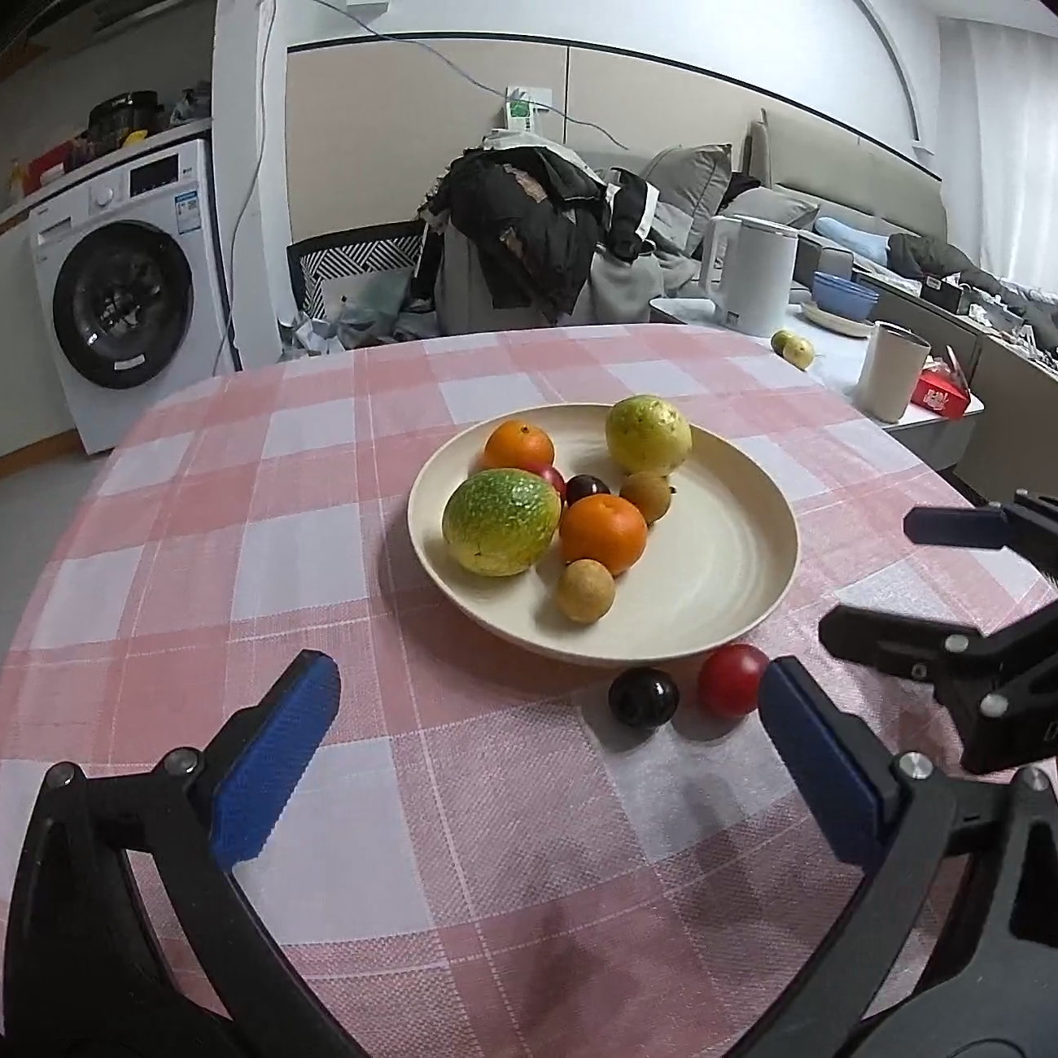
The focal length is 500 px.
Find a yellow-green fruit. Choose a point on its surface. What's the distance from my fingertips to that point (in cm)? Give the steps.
Where the fingertips would meet: pixel (546, 641), depth ≈ 13.1 cm
Yellow-green fruit: pixel (500, 519), depth ≈ 24.7 cm
Forward = object depth - fingertip depth = 24.7 - 13.1 = 11.6 cm
Right of the fingertips ≈ -2.3 cm
Down from the fingertips ≈ -3.0 cm
Distance = sqrt(forward^2 + right^2 + down^2) = sqrt(11.6^2 + (-2.3)^2 + (-3.0)^2) = 12.2 cm
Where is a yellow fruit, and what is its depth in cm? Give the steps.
Position in the image: (585, 592)
Edge pixels: (563, 613), (606, 570)
Size in the image = sqrt((606 - 563)^2 + (613 - 570)^2) = 61 px
Actual size ≈ 3.0 cm
Depth = focal length * actual size / size in the image = 500 * 3.0 / 61 = 24.6 cm
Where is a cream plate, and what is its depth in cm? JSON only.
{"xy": [716, 567], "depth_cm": 29.2}
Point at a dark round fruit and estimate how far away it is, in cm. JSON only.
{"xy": [644, 696], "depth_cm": 20.0}
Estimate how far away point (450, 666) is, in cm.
23.6
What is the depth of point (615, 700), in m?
0.207
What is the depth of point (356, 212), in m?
1.682
